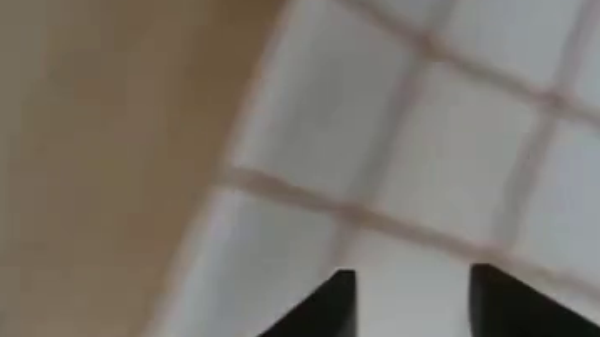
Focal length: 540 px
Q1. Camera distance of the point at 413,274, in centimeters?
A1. about 19.1 cm

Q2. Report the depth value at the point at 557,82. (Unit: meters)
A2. about 0.198 m

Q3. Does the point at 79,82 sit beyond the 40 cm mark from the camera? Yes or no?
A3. no

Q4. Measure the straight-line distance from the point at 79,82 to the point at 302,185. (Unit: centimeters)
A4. about 8.0 cm

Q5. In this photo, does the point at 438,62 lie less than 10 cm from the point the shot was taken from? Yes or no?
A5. no

